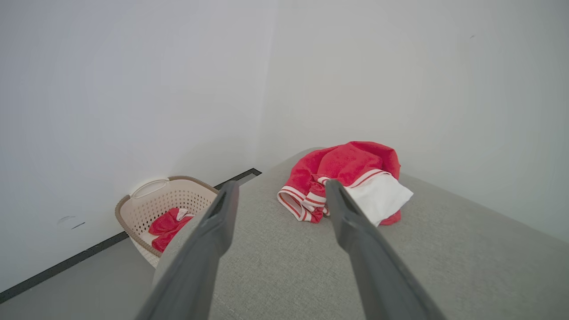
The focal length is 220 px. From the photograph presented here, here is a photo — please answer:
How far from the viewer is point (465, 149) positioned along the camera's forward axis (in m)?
0.581

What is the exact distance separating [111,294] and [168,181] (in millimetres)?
316

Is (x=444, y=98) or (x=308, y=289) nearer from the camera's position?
(x=308, y=289)

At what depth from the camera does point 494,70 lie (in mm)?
498

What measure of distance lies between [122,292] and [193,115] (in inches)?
19.56

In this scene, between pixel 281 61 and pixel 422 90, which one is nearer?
pixel 422 90

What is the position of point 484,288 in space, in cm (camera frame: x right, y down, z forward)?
(24.3, 16.2, 25.0)

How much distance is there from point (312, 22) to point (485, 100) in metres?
0.531

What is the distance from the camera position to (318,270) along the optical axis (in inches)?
10.39

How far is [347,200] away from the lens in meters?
0.087

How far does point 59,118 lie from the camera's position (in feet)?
1.388

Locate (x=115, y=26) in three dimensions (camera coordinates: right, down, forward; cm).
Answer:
(-34.5, -26.3, 43.3)

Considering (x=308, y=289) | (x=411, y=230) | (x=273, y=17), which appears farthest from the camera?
(x=273, y=17)

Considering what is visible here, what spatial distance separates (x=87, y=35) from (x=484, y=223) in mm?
797

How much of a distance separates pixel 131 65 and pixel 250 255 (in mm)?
496

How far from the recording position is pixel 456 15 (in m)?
0.500

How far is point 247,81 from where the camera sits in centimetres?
80.4

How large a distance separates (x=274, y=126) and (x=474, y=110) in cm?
65.2

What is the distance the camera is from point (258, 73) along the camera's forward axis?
0.826 metres

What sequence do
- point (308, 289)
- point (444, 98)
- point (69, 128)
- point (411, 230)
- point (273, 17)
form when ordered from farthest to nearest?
point (273, 17) > point (444, 98) > point (69, 128) > point (411, 230) > point (308, 289)

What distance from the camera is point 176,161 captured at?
705mm

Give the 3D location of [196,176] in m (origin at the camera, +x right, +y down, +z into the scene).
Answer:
(-0.319, 0.083, 0.805)

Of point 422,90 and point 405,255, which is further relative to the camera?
point 422,90
